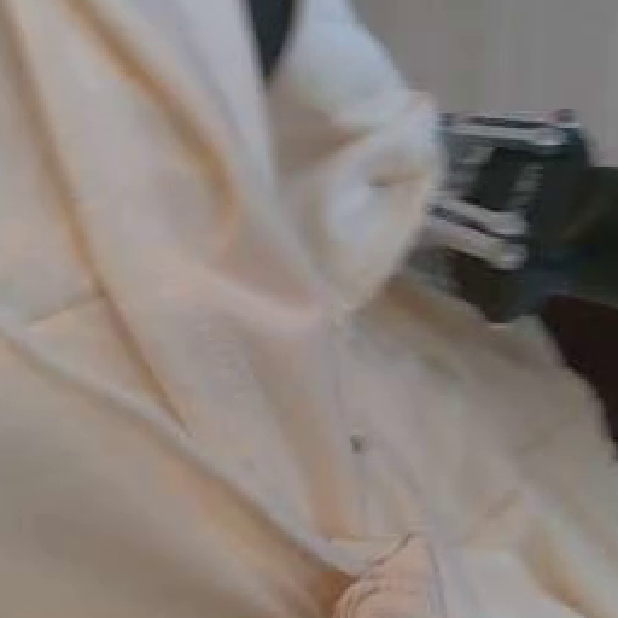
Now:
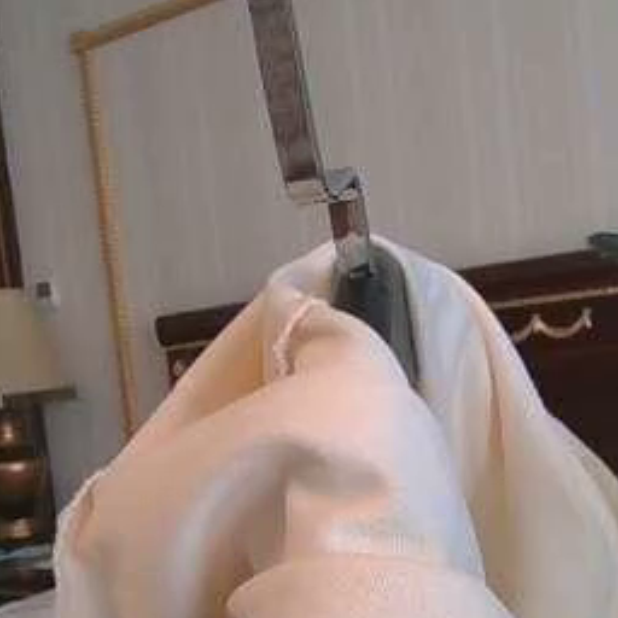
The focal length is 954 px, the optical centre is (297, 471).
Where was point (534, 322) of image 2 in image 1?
out of view
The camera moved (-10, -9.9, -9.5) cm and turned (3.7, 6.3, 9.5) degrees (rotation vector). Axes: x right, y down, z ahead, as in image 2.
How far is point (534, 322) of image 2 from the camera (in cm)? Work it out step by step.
Same point in image 1: out of view, so can't triangulate
Estimated depth ~ 202.9 cm
